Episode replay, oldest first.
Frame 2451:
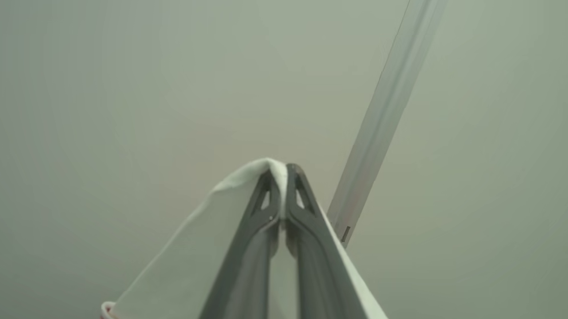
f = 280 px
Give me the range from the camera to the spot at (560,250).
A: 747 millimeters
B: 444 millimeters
A
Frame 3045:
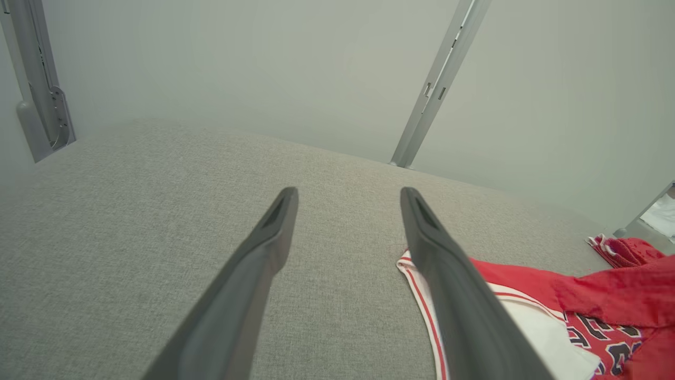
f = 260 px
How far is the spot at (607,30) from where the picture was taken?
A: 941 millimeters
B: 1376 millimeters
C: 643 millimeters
C
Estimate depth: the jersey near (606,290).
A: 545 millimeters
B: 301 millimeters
B
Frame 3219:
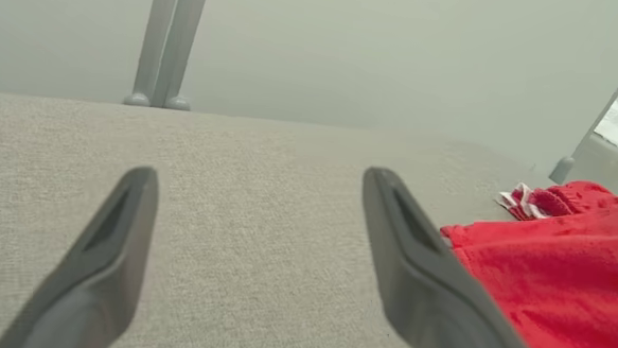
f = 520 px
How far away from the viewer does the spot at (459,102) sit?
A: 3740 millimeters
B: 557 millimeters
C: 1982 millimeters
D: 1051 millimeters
D
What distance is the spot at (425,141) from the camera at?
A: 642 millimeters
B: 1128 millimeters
A
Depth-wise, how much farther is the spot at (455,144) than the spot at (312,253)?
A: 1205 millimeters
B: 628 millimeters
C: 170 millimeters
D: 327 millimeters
D
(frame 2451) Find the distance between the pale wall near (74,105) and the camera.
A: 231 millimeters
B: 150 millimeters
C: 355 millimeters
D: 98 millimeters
C
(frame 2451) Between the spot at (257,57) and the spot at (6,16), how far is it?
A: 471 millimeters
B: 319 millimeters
B
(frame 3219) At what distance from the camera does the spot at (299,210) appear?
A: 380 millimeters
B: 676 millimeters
A
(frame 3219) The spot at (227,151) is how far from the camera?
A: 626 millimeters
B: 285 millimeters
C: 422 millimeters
C
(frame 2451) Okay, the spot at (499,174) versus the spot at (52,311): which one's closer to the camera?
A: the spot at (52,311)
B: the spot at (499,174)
A
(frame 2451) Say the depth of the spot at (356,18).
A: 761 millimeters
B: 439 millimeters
B
